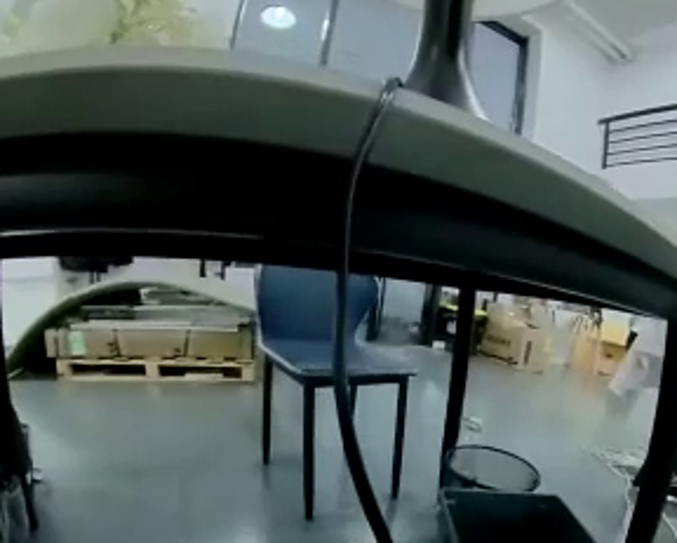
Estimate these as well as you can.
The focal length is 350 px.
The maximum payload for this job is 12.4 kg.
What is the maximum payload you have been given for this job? The maximum payload is 12.4 kg.
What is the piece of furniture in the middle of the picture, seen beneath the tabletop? A blue chair with dark legs
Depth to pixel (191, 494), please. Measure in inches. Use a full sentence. The camera sees pixel (191, 494) at a depth of 34.0 inches.
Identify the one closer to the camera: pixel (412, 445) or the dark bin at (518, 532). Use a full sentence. For pixel (412, 445) versus the dark bin at (518, 532), closer to the camera is the dark bin at (518, 532).
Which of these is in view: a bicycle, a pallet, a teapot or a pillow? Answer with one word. Pallet
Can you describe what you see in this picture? I'm looking from a low angle at the edge of a table with a cable hanging over it, with a blue chair, a wooden pallet and some boxes on the floor of the room beyond.
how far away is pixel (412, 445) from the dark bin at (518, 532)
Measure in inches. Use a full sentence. The dark bin at (518, 532) and pixel (412, 445) sit about 32.7 inches from each other.
